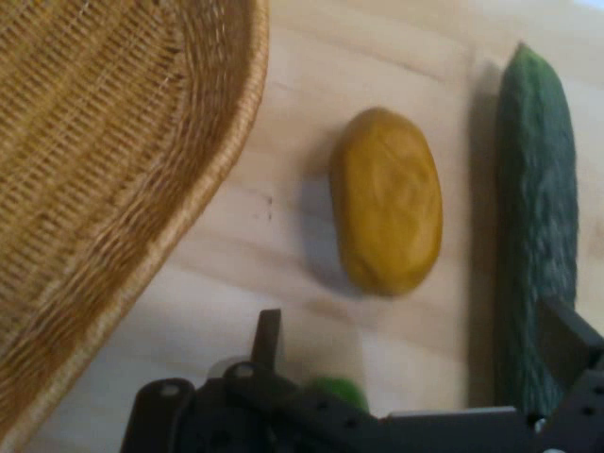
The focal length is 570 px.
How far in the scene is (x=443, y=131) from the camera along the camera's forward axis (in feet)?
1.03

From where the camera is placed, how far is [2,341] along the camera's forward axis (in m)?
0.28

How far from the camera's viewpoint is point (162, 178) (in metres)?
0.29

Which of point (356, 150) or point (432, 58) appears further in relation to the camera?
point (432, 58)

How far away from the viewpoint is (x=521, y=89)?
287 millimetres

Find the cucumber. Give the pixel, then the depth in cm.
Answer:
(537,237), 27.2 cm

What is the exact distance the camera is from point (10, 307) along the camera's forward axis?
279mm

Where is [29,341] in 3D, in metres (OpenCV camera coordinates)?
(-0.132, 0.056, 0.279)

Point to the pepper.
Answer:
(331, 390)

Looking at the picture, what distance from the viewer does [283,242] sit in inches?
11.76

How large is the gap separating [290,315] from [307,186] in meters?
0.07

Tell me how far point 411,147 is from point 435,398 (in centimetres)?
12.8

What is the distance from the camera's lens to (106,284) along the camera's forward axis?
281 millimetres

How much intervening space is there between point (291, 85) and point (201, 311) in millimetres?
131

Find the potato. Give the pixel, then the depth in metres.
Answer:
(388, 200), 0.257 metres

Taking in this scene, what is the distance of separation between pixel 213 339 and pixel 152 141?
106 millimetres

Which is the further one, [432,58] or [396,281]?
[432,58]

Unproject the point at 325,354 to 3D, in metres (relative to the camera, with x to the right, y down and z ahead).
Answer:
(0.011, 0.066, 0.292)

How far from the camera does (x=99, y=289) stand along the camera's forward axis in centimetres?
28.2
